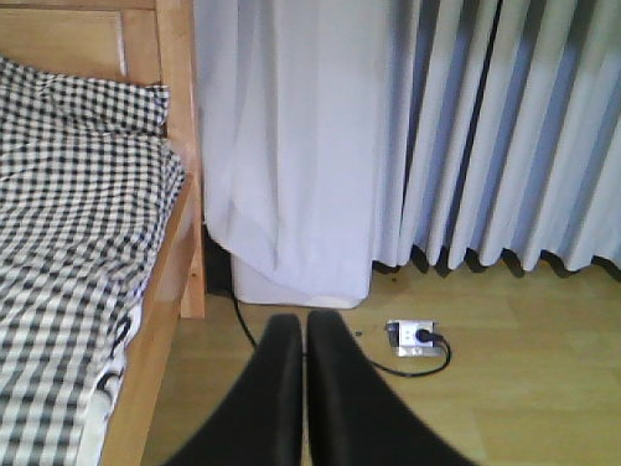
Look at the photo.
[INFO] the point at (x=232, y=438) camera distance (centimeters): 8
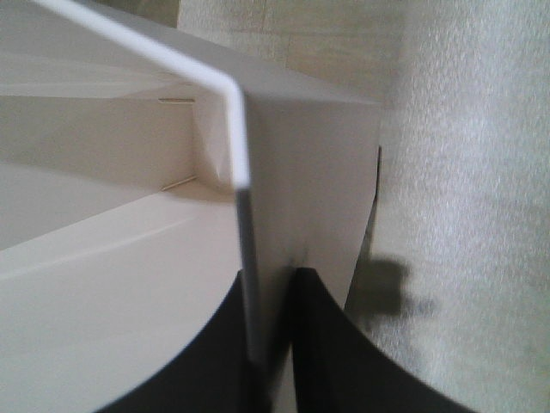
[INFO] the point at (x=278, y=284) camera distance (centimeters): 10
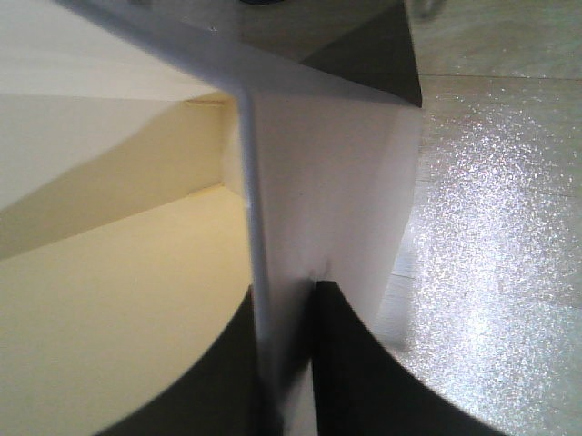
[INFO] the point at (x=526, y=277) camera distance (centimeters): 54
